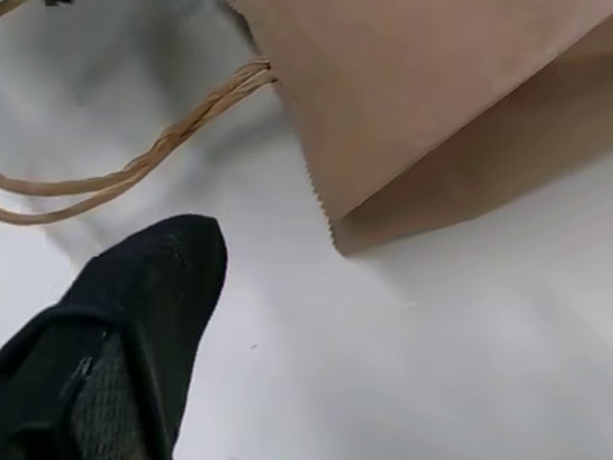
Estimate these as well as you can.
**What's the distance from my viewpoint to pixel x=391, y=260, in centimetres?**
Maybe 20 cm.

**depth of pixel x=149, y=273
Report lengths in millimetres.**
Pixel x=149, y=273 sits about 79 mm away.

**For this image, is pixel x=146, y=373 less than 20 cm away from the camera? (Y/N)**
Y

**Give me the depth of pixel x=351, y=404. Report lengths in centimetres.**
Somewhere near 18 cm.

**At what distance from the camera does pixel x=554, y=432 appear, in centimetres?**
17 cm, roughly.

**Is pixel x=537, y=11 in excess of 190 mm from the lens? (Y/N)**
N

